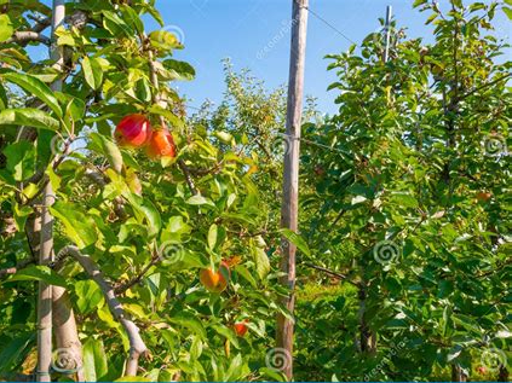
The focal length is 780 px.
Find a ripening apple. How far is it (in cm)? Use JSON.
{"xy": [133, 131], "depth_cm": 156.1}
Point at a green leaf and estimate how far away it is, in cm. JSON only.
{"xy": [27, 119], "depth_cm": 130.1}
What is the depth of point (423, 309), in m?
1.979
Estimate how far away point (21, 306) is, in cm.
168.9
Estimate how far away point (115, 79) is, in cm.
148.0
